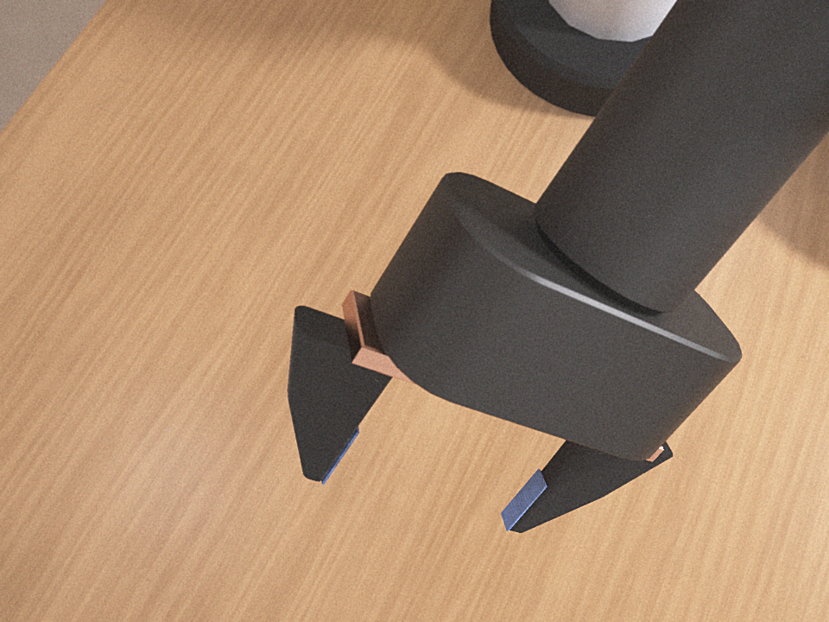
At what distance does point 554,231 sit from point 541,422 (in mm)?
47

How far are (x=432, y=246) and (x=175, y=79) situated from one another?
1.184ft

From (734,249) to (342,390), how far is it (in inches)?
12.30

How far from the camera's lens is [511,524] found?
0.816 feet

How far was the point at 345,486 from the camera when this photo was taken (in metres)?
0.395

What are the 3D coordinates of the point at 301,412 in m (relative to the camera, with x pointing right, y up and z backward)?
(-0.029, -0.026, -0.205)

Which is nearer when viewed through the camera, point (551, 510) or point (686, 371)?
point (686, 371)

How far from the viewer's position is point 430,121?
47.3cm

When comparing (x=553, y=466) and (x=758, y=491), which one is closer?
(x=553, y=466)

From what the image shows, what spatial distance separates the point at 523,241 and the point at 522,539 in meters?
0.240

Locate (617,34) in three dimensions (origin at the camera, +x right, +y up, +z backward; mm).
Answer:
(113, 154, -445)

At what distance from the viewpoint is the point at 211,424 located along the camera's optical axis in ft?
1.336

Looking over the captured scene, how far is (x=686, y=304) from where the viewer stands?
8.33 inches

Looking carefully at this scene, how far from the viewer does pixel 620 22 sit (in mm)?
437

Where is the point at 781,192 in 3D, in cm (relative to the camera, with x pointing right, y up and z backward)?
(20.7, 6.7, -45.4)

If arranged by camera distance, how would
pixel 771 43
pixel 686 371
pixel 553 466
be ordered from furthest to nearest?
1. pixel 553 466
2. pixel 686 371
3. pixel 771 43

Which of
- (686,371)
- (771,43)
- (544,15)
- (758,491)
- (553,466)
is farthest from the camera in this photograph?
(544,15)

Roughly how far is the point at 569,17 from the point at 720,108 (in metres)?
0.316

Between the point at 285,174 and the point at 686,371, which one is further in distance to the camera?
the point at 285,174

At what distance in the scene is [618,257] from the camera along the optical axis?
17.6 cm

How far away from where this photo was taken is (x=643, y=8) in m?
0.425

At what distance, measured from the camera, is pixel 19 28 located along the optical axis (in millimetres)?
1552

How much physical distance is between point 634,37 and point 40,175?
0.346 meters
